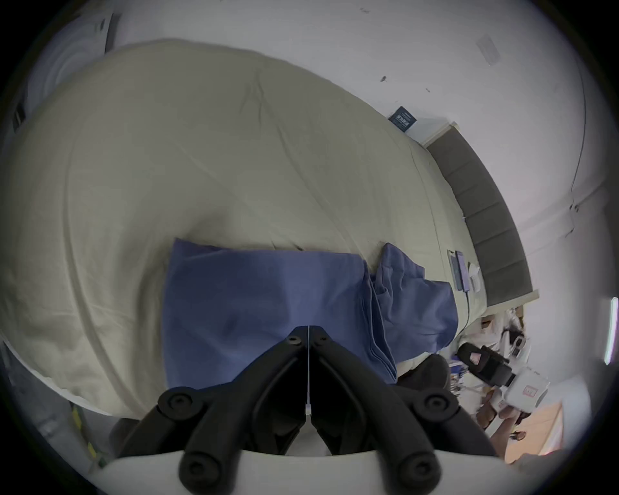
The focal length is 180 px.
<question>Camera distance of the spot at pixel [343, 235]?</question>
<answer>25.3 cm.</answer>
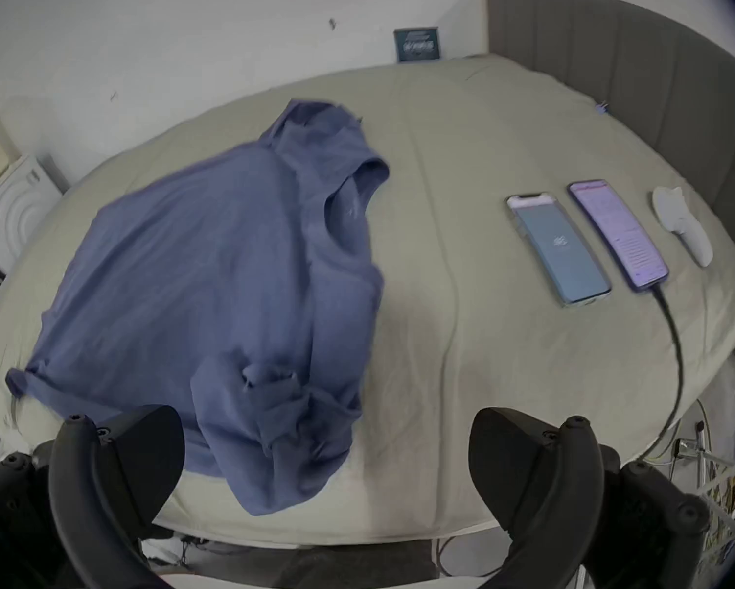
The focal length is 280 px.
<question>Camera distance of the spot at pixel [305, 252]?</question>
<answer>28.0 cm.</answer>
